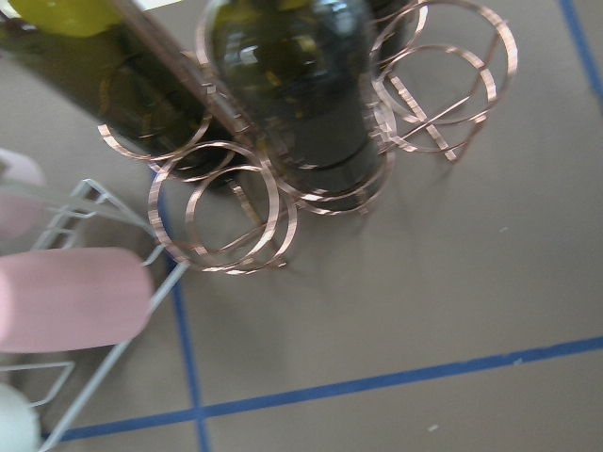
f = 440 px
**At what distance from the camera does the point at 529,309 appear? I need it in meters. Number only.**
0.356

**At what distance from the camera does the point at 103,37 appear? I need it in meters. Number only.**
0.227

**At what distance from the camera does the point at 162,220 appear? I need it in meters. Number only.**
0.421

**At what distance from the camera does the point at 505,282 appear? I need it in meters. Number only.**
0.362

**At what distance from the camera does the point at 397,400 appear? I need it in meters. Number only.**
0.365

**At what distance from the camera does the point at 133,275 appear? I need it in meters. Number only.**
0.335

